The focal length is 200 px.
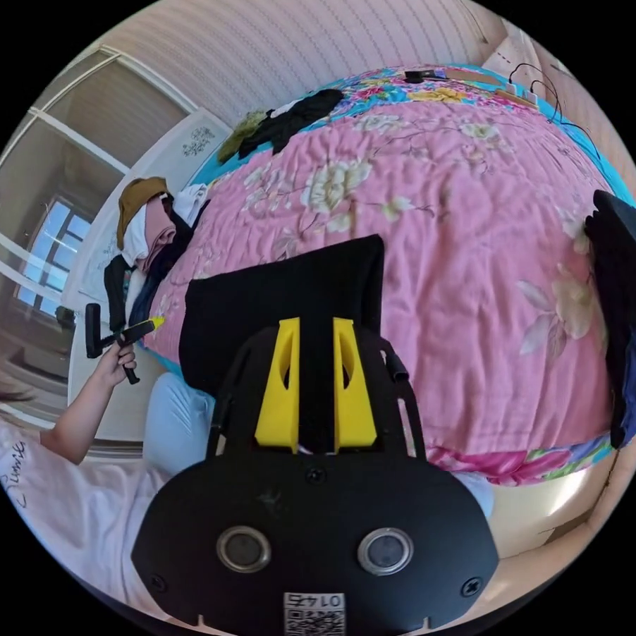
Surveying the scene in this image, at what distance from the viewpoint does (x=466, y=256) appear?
0.16 metres

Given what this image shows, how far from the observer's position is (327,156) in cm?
33.8

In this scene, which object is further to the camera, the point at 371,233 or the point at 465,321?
the point at 371,233

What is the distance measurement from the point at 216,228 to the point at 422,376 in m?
0.56

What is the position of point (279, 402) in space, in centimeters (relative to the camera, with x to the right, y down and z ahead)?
(-1.4, 3.2, 6.9)

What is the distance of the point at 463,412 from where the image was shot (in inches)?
5.08

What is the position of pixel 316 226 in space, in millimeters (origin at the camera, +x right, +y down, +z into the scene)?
(-2, -137, 279)

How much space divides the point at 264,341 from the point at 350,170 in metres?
0.34

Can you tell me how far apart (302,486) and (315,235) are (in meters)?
0.28

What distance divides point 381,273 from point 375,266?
0.42 inches

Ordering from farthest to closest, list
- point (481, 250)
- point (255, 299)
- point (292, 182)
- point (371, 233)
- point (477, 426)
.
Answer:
point (292, 182)
point (255, 299)
point (371, 233)
point (481, 250)
point (477, 426)

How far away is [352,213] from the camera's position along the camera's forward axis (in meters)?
0.25

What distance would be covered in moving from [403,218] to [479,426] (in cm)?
22.9

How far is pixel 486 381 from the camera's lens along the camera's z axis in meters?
0.12

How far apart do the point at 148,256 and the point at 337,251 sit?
59.6cm

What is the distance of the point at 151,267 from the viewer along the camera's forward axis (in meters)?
0.51

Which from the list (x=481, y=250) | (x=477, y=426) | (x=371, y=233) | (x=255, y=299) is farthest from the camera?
(x=255, y=299)

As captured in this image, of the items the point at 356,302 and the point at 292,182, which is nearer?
the point at 356,302

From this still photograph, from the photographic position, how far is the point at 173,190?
2.920ft

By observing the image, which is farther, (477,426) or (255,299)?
(255,299)

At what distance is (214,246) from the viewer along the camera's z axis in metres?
0.43

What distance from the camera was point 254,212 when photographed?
398 mm

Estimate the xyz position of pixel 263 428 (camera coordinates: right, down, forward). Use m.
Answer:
(-0.019, 0.038, 0.060)
